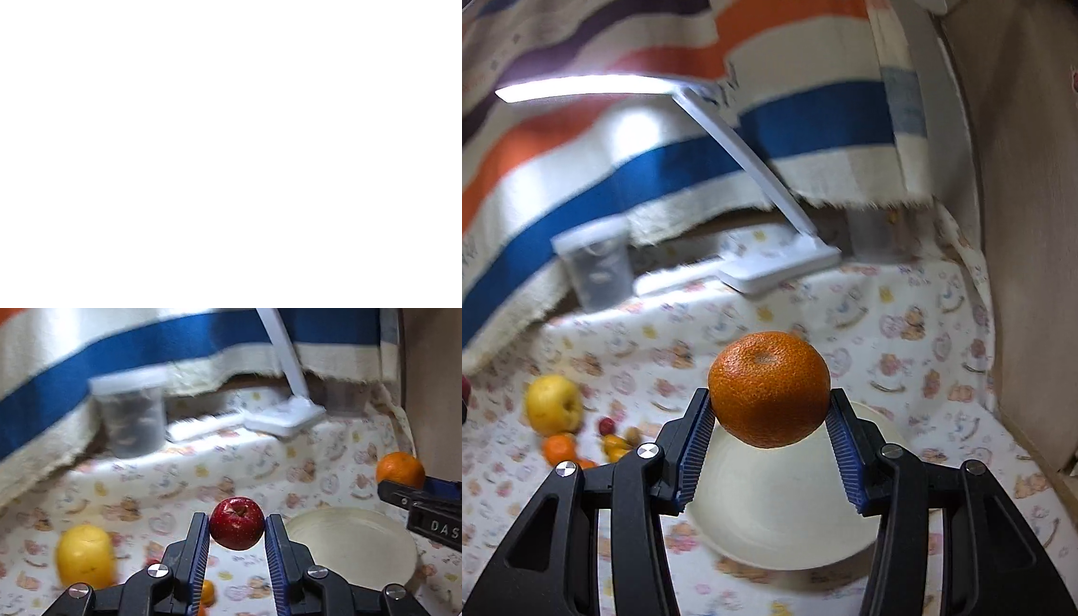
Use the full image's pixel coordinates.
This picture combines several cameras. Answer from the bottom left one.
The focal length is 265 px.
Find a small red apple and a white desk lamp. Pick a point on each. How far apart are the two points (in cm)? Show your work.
Small red apple: pixel (236, 523), depth ≈ 11.3 cm
White desk lamp: pixel (279, 350), depth ≈ 36.7 cm
Difference across the image ≈ 19.3 cm
Depth difference = 36.7 − 11.3 = 25.4 cm
Total distance = √(difference across the image² + depth difference²) = √(19.3² + 25.4²) = 31.9 cm
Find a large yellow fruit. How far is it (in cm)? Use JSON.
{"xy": [86, 555], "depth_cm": 24.1}
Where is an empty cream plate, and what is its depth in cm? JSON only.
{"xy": [352, 548], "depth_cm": 31.6}
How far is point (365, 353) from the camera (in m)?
0.329
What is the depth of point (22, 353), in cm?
20.3
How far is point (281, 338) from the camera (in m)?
0.342
